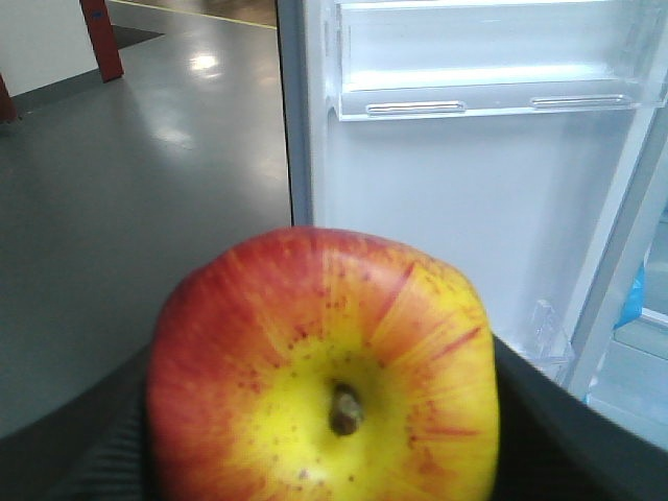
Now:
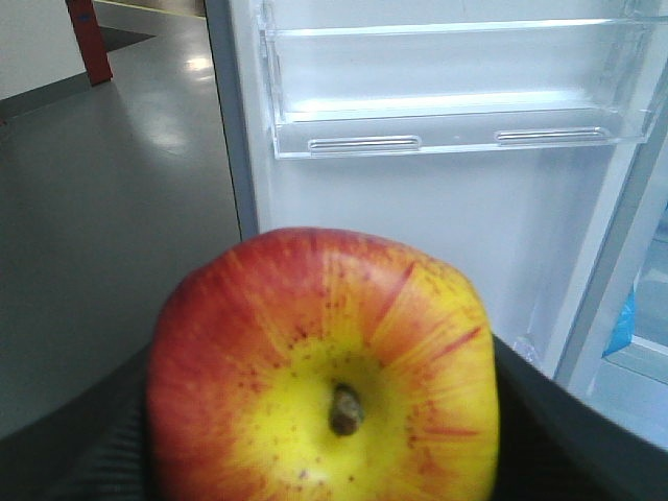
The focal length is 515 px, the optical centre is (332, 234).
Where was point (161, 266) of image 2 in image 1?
[178, 255]
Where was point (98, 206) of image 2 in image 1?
[114, 198]
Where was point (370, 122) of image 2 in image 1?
[418, 91]
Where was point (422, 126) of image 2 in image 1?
[465, 94]
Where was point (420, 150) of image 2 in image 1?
[465, 113]
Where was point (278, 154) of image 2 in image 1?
[341, 116]
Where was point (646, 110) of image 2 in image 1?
[662, 81]
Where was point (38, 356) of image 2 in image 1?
[61, 340]
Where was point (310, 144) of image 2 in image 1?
[368, 108]
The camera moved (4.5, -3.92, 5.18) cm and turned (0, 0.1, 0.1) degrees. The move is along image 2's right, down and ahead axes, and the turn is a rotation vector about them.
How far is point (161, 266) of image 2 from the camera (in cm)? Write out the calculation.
In image 1: (178, 255)
Lens distortion: small
With the camera's turn undone = (178, 255) rotated by (0, -0.1, -0.1) degrees = (177, 255)
Parallax in x = 177 - 161 = 16 px
Pixels from centre = 177 - 332 = -155 px
Depth = (focal length * move right - pixels from centre * move ahead) / parallax = (515 * 4.5 - (-155) * 5.18) / 16 = (2317.5 - (-802.9)) / 16 = 3120.4 / 16 = 195.0 cm
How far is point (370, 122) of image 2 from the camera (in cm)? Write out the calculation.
In image 1: (418, 91)
Lens distortion: small
With the camera's turn undone = (418, 91) rotated by (0, -0.1, -0.1) degrees = (417, 91)
Parallax in x = 417 - 370 = 47 px
Pixels from centre = 417 - 332 = 85 px
Depth = (focal length * move right - pixels from centre * move ahead) / parallax = (515 * 4.5 - 85 * 5.18) / 47 = (2317.5 - 440.3) / 47 = 1877.2 / 47 = 39.9 cm
